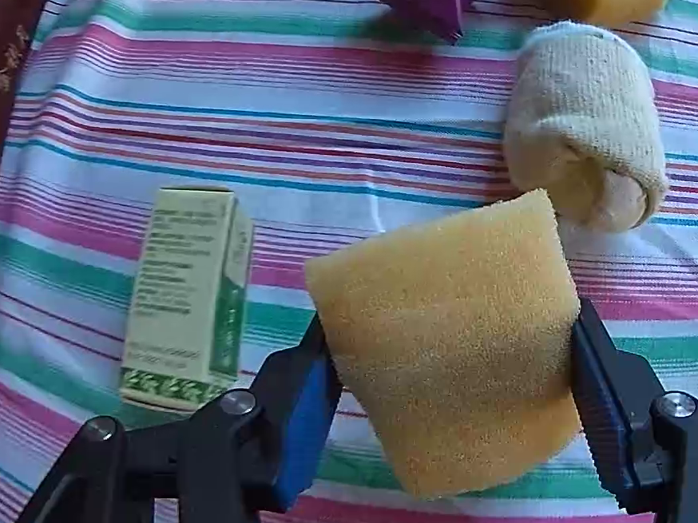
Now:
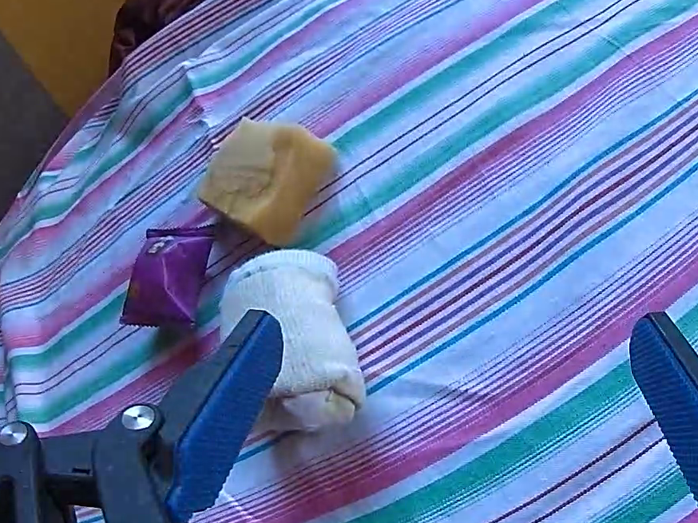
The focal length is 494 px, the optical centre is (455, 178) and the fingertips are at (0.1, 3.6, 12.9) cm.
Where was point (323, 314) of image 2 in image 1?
[656, 122]
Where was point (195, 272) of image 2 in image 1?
out of view
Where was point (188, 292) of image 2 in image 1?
[461, 6]
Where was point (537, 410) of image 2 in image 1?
out of view
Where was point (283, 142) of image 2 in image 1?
out of view
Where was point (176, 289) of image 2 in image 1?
out of view
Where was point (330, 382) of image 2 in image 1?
[655, 185]
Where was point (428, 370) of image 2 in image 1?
[682, 234]
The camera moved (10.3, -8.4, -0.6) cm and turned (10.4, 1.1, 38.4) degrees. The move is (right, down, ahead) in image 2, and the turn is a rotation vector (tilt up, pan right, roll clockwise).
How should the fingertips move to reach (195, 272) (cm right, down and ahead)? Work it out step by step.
In image 1: out of view, so can't triangulate
Depth by eye ≈ 23.4 cm
Right of the camera ≈ -13.9 cm
Down from the camera ≈ 5.1 cm
Offset = (right, down, depth) - fingertips = (-13.9, 5.1, 23.4) - (0.1, 3.6, 12.9) = (-14.0, 1.5, 10.5) cm
Between the fingers? no
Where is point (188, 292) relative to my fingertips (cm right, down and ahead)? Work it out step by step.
In image 1: (461, 6)
Lens distortion: too large to triangulate
Depth by eye ≈ 22.4 cm
Right of the camera ≈ -13.9 cm
Down from the camera ≈ 5.9 cm
Offset = (right, down, depth) - fingertips = (-13.9, 5.9, 22.4) - (0.1, 3.6, 12.9) = (-14.0, 2.3, 9.5) cm
Between the fingers? no
